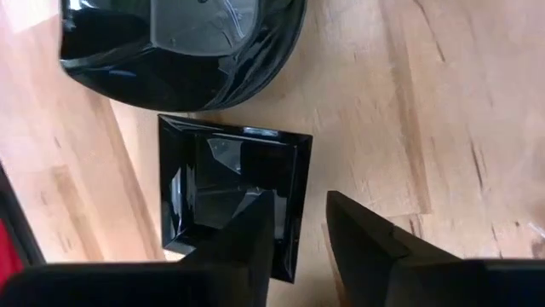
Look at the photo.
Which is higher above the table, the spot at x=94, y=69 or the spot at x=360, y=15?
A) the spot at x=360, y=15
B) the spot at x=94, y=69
B
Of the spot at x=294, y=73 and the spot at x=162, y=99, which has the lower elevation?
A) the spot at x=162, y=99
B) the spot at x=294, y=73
B
